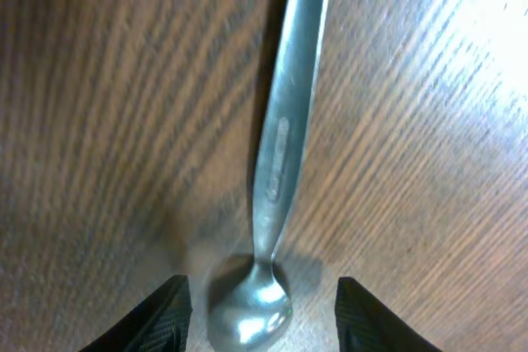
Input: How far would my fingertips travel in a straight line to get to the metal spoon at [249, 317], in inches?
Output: The metal spoon at [249, 317] lies roughly 0.6 inches from the fingertips.
